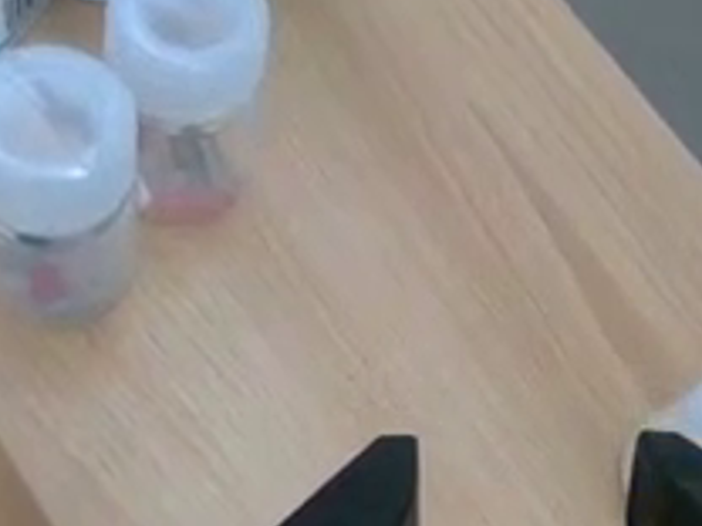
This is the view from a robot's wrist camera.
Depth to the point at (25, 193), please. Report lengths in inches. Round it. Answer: Close to 8 inches.
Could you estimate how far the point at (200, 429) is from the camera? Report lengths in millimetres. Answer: It's about 244 millimetres away.
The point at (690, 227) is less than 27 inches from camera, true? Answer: Yes.
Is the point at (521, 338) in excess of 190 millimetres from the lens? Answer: Yes.
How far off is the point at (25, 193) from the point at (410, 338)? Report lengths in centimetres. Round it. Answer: I'd say 10 centimetres.
